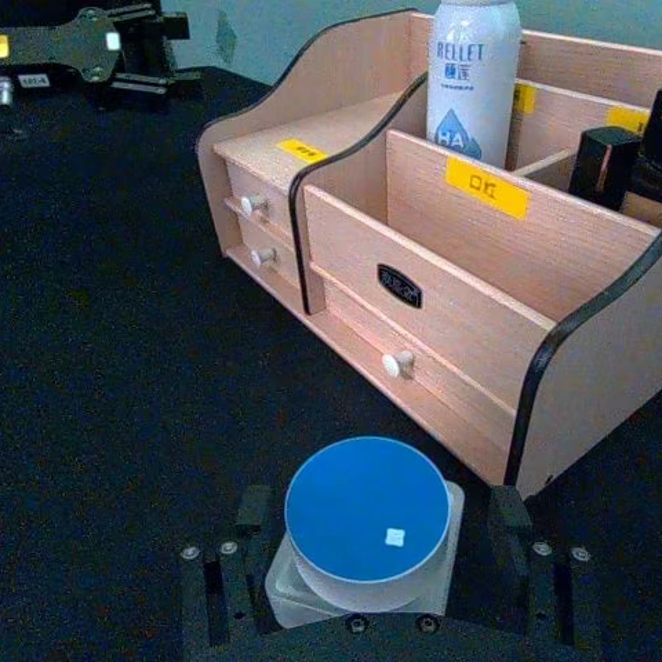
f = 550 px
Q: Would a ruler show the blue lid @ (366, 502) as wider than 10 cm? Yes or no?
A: no
